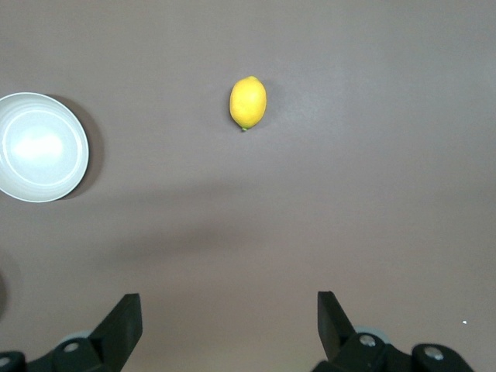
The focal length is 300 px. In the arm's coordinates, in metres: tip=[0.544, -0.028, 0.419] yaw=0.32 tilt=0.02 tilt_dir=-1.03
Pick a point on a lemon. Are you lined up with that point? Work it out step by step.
Lemon: at (249, 96)
Going straight down, the gripper lands at: (241, 188)
Offset right in the image ≈ 0.017 m
Offset up in the image ≈ 0.165 m
Image right, in the arm's axes = (cos(yaw), sin(yaw)) = (cos(0.32), sin(0.32)) = (0.949, 0.315)
Image up, in the arm's axes = (-sin(yaw), cos(yaw)) = (-0.315, 0.949)
Move = offset right × image right + offset up × image up = 0.017 × (0.949, 0.315) + 0.165 × (-0.315, 0.949) = (-0.036, 0.162) m
New position = tip + move = (0.544, -0.028) + (-0.036, 0.162) = (0.508, 0.134) m
Length of the move = √((-0.036)² + 0.162²) = 0.166 m
Lined up (within 0.02 m)? 0.166 ≥ 0.02, so no
